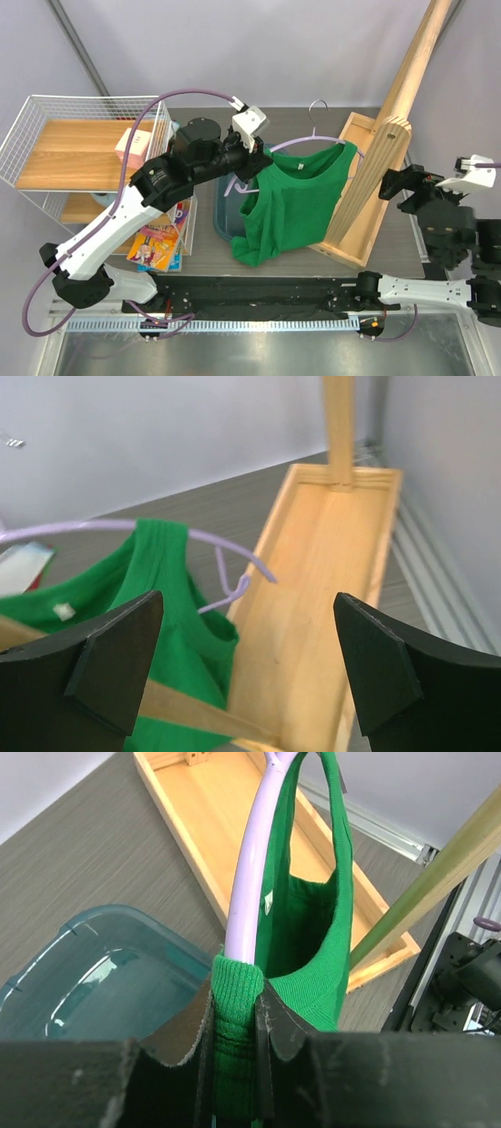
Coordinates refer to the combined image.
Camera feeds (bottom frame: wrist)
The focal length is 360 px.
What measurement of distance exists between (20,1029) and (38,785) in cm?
44.4

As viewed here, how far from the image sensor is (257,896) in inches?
4.97

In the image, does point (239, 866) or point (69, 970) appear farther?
point (69, 970)

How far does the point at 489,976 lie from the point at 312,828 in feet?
1.194

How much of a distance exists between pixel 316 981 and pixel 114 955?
1.447 ft

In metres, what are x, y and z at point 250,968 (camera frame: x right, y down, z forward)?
(0.000, 0.009, 0.115)

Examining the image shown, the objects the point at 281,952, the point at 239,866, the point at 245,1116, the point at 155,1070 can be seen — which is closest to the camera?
the point at 155,1070

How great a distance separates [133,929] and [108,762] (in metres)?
0.423

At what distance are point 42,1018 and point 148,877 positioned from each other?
27.4 centimetres

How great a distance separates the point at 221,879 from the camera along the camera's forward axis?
2.002ft

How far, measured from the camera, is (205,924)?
0.580 meters

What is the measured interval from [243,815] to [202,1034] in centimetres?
63.7

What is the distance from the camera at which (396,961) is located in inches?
20.44

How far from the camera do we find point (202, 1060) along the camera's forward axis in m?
0.068

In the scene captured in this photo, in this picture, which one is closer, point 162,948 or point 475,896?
point 162,948

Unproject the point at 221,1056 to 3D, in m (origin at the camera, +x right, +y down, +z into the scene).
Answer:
(-0.009, 0.037, 0.112)

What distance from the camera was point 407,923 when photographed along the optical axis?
1.134 ft

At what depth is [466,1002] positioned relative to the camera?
0.517m

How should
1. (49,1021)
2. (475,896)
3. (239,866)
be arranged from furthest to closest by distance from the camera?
(475,896)
(49,1021)
(239,866)

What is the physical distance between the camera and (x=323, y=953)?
17.2cm

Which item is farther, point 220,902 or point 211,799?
point 211,799

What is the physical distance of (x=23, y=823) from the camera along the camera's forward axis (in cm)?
63.8

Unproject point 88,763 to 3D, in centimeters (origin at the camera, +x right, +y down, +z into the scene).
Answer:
(-32.2, -35.1, 69.4)
